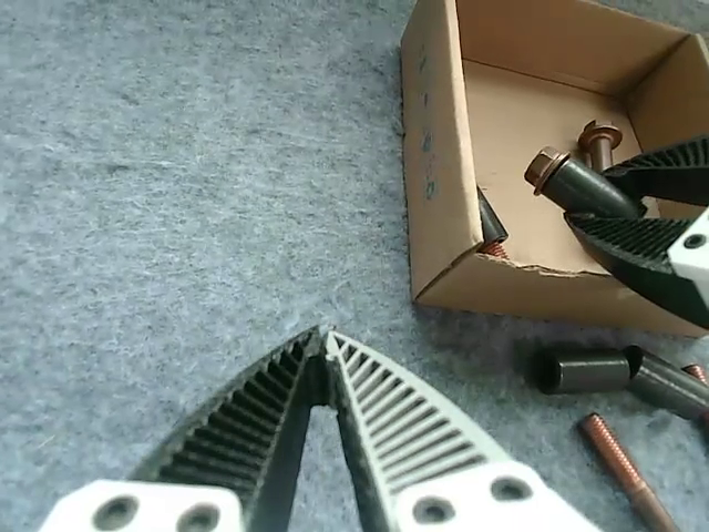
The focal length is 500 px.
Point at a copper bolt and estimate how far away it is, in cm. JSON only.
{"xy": [644, 499], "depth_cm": 18.4}
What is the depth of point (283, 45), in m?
0.245
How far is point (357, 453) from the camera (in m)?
0.093
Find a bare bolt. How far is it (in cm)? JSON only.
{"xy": [599, 137], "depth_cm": 25.7}
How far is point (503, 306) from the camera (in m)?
0.201
